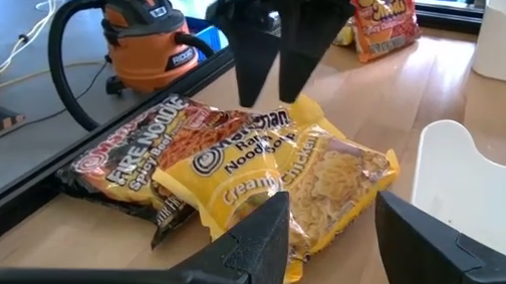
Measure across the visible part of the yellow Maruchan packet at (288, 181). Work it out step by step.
Actual span ~ 9.9 cm
Edges: (236, 131), (340, 231)
Span in the image = sqrt((340 - 236)**2 + (231 - 131)**2) = 144 px
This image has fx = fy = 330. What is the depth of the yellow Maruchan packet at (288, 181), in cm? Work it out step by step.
Depth = focal length * actual span / span in the image = 330 * 9.9 / 144 = 22.7 cm
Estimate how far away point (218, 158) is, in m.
0.22
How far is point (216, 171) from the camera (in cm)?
21.2
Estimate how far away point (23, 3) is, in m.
3.45
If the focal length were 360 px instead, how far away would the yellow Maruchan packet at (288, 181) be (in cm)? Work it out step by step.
Depth = focal length * actual span / span in the image = 360 * 9.9 / 144 = 24.8 cm
